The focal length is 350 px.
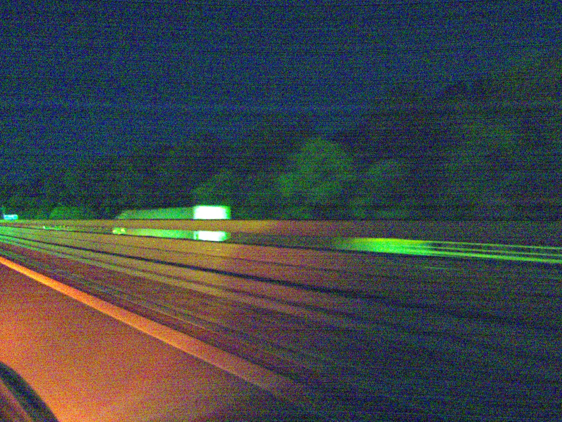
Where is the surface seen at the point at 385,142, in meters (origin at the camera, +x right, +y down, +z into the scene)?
(12.46, -7.89, 41.36)

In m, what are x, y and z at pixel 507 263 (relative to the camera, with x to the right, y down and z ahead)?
(1.54, 0.34, 2.32)

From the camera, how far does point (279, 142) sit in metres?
54.5

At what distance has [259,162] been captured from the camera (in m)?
56.6

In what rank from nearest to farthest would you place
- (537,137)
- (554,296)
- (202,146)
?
(554,296)
(537,137)
(202,146)

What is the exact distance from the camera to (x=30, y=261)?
41.2ft

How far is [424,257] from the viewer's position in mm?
2673

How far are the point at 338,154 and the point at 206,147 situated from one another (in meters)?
35.3

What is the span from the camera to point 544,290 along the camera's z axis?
2.18 meters

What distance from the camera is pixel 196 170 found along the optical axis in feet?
221

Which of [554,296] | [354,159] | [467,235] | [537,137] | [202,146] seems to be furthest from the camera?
[202,146]

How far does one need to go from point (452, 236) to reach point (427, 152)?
37910mm

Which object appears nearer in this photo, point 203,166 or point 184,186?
point 184,186

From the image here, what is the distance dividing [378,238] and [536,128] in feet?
130

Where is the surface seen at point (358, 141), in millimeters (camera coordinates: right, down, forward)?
(11441, -9916, 50849)

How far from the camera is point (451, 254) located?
2.67 m

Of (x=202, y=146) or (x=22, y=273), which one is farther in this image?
(x=202, y=146)

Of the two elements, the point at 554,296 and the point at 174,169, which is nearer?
the point at 554,296

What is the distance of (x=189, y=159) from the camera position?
66.2 metres

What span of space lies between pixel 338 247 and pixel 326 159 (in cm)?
3324

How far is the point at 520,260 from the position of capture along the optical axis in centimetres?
230

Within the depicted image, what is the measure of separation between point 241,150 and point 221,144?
16.4 meters

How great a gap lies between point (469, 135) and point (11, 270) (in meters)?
34.5
